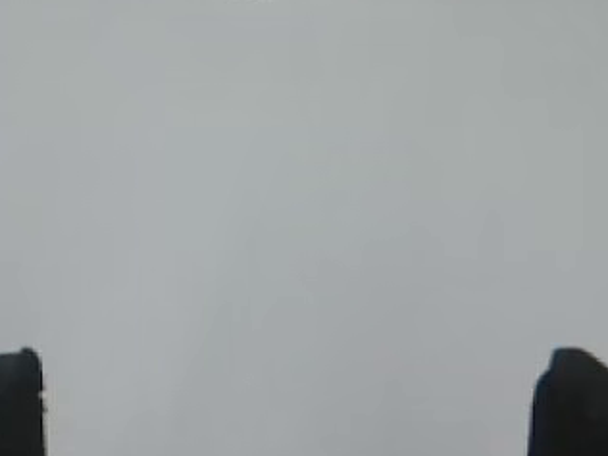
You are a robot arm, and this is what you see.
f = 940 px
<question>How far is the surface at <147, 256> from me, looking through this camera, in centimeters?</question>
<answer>approx. 39.6 centimeters</answer>
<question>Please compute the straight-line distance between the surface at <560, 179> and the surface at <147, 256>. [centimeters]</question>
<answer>approx. 19.5 centimeters</answer>
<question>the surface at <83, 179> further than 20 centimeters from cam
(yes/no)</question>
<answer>yes</answer>
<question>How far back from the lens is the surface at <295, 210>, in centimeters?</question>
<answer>approx. 41.8 centimeters</answer>
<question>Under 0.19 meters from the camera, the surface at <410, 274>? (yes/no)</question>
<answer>no</answer>
